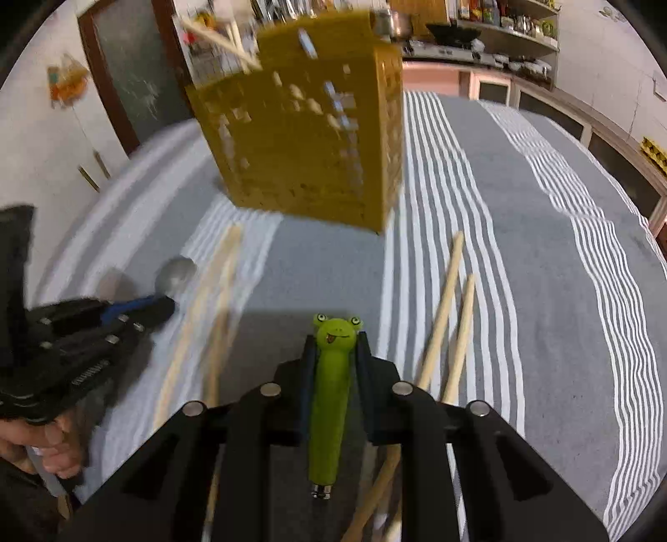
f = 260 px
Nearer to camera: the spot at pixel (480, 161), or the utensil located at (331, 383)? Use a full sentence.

Of the utensil located at (331, 383) and the spot at pixel (480, 161), the one nearer the lens is the utensil located at (331, 383).

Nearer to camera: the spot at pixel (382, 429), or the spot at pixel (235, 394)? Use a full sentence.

Of the spot at pixel (235, 394) and the spot at pixel (382, 429), the one nearer the lens is the spot at pixel (382, 429).

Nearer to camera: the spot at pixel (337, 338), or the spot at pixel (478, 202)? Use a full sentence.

Of the spot at pixel (478, 202) and the spot at pixel (337, 338), the one nearer the lens is the spot at pixel (337, 338).

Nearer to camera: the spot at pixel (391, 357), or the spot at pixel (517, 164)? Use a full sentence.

Of the spot at pixel (517, 164) and the spot at pixel (391, 357), the one nearer the lens is the spot at pixel (391, 357).

